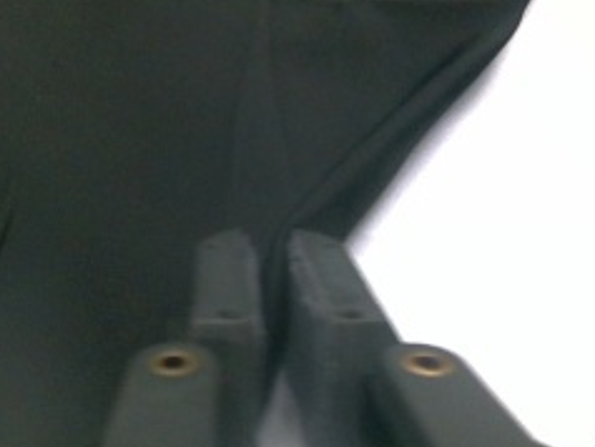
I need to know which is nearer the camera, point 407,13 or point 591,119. Point 591,119.
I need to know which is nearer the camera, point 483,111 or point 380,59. Point 483,111.
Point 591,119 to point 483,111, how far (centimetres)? ~3.0 centimetres.
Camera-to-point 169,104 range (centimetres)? ~16.9 centimetres.
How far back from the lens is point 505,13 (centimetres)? ~15.8 centimetres.
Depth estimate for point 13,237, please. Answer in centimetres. ~14.9 centimetres.
